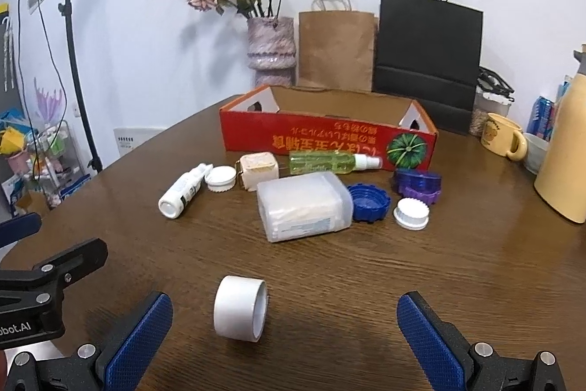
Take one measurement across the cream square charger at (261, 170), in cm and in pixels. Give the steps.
Real size: about 4.6 cm
Endpoints: (240, 174), (278, 168)
Size in pixels = sqrt((278 - 240)^2 + (174 - 168)^2) = 38 px
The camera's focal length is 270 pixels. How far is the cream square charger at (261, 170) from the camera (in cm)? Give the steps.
Depth = focal length * real size / size in pixels = 270 * 4.6 / 38 = 32.7 cm
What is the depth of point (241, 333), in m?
0.159
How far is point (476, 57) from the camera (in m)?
0.427
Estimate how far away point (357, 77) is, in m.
0.606
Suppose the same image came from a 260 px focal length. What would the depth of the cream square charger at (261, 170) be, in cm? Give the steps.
Depth = focal length * real size / size in pixels = 260 * 4.6 / 38 = 31.5 cm
